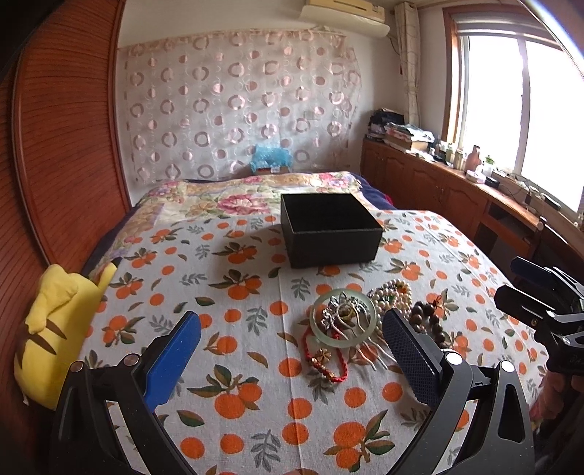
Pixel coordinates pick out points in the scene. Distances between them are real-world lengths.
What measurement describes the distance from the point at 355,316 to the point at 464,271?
9.40 inches

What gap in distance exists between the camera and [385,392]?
164 mm

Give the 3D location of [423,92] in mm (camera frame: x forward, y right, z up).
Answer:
(1513, 1285, 1524)

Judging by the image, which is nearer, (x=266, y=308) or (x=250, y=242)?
(x=266, y=308)

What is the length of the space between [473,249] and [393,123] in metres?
1.936

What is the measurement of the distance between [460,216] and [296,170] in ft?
5.090

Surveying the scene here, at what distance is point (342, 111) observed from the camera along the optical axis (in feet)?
6.156

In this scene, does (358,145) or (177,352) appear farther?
(358,145)

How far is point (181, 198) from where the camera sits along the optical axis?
46.36 inches

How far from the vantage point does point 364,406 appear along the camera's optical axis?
0.154 meters

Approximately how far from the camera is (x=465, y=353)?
7.25 inches

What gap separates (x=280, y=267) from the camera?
0.305 meters

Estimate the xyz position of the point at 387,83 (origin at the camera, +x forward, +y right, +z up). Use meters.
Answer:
(1.754, 1.022, 1.762)

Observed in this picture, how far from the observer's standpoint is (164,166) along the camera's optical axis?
1.794m

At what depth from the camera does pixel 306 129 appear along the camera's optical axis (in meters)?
1.952

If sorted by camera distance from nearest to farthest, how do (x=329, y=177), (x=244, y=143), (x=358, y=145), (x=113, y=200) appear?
(x=113, y=200) < (x=329, y=177) < (x=244, y=143) < (x=358, y=145)

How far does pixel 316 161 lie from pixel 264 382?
2.214 metres

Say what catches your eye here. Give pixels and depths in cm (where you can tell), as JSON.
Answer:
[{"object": "silver hairpin", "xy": [341, 314], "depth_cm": 23.4}, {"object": "red cord bracelet", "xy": [323, 356]}, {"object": "open black box", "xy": [330, 228]}, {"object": "bed", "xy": [256, 365], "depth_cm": 18.8}]
